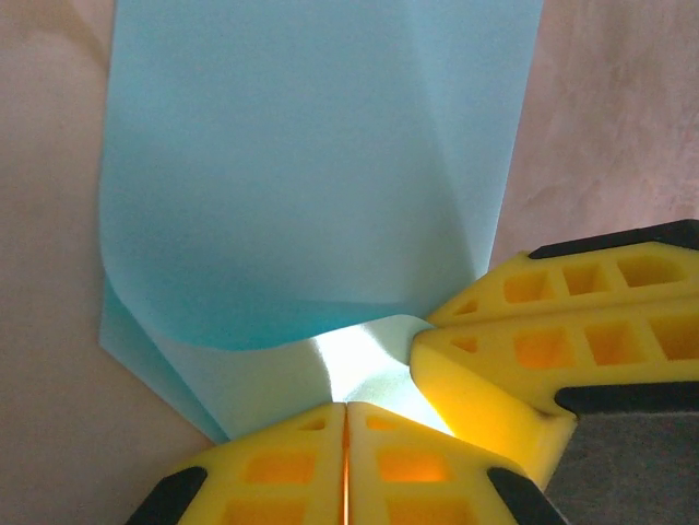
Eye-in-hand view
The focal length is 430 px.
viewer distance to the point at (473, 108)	0.105 meters
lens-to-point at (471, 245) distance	0.116 meters
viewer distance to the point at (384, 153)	0.089 meters
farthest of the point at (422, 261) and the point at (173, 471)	The point at (422, 261)
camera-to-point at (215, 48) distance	0.062 meters
